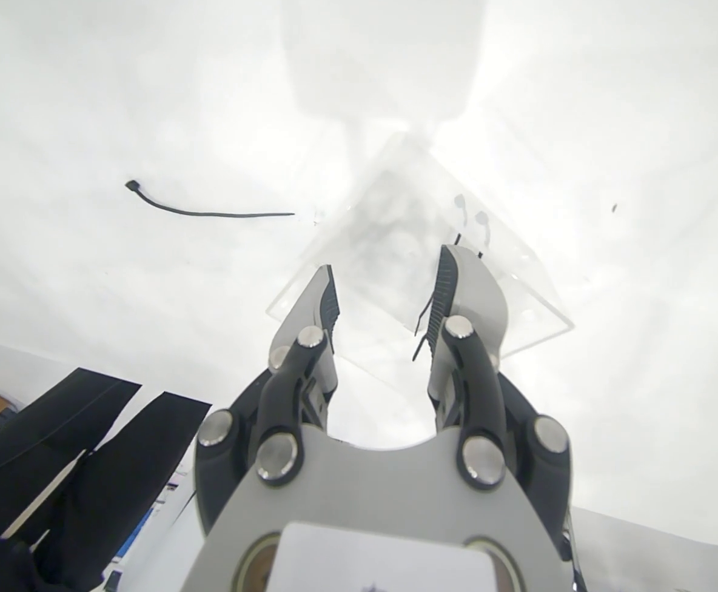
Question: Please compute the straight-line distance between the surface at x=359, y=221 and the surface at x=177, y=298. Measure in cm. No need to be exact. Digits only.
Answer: 17

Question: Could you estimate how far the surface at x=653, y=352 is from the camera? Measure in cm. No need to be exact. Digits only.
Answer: 15

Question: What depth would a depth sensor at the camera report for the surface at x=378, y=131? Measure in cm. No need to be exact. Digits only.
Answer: 10

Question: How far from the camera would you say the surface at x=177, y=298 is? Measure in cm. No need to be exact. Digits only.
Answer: 22

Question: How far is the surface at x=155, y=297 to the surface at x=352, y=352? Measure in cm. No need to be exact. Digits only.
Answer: 16

